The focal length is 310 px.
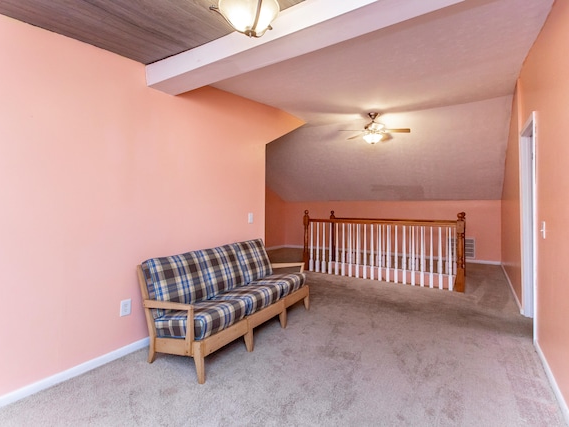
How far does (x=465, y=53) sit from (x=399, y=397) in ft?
8.70

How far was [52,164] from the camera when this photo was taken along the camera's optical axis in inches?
84.2

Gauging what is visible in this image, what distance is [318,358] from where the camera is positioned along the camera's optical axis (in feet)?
7.77

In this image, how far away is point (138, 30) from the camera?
2.09 meters

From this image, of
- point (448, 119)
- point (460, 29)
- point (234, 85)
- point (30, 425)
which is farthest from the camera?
point (448, 119)

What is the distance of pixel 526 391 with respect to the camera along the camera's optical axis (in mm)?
1874

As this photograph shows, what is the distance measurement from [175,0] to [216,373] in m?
2.39

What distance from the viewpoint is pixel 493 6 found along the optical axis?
189 centimetres

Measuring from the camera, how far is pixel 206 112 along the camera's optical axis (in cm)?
319

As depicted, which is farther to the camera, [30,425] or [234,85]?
[234,85]

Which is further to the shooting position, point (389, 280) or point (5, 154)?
point (389, 280)

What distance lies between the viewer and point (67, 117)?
2.21 meters

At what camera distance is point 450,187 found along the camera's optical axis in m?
5.95

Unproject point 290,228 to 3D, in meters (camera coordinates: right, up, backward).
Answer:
(0.18, -0.42, -8.55)

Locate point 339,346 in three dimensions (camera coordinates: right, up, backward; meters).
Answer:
(0.47, -1.12, -2.56)

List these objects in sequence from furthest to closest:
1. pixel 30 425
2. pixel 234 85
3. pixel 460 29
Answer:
pixel 234 85
pixel 460 29
pixel 30 425

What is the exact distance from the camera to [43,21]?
6.55 ft

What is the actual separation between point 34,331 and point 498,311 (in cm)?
417

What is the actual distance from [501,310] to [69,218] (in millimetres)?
4198

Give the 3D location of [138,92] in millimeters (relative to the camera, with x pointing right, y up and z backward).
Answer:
(-1210, 1007, -2601)

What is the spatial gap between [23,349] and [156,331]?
2.52ft

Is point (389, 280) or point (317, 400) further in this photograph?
point (389, 280)

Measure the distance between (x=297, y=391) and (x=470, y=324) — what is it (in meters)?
2.02
